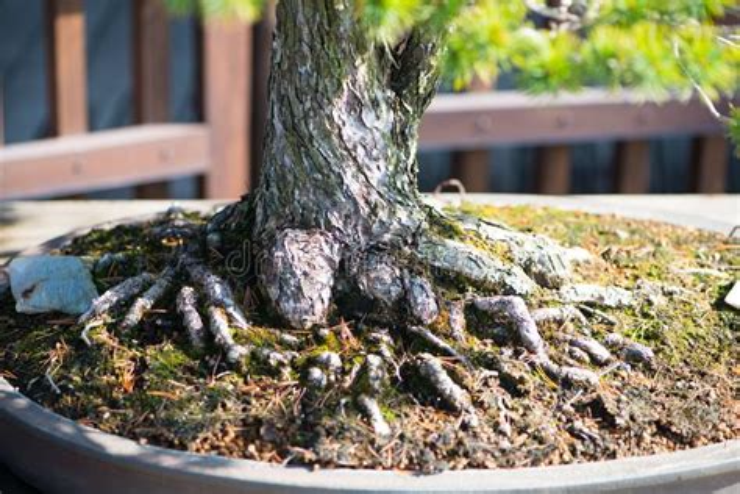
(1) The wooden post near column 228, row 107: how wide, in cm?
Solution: 6.8 centimetres
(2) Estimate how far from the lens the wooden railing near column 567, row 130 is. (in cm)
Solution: 334.9 centimetres
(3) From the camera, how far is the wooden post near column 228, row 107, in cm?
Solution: 315.9 centimetres
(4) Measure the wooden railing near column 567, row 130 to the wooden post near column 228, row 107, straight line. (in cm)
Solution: 59.5 centimetres
